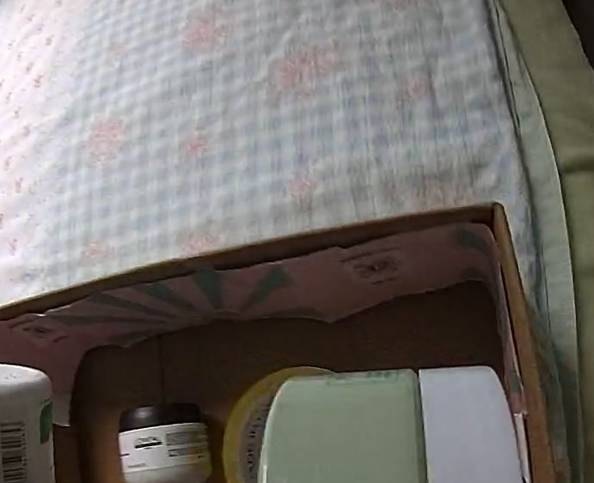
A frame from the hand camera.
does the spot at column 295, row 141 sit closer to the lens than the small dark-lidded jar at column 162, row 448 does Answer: no
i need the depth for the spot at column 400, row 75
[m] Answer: Depth: 0.348 metres.
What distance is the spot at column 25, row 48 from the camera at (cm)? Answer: Looks like 52.3 centimetres.
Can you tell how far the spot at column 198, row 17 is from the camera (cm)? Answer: I'd estimate 43.1 centimetres.
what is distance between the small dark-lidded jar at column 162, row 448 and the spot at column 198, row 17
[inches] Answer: Close to 13.7 inches.
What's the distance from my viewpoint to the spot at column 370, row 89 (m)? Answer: Roughly 0.351 metres from the viewpoint.
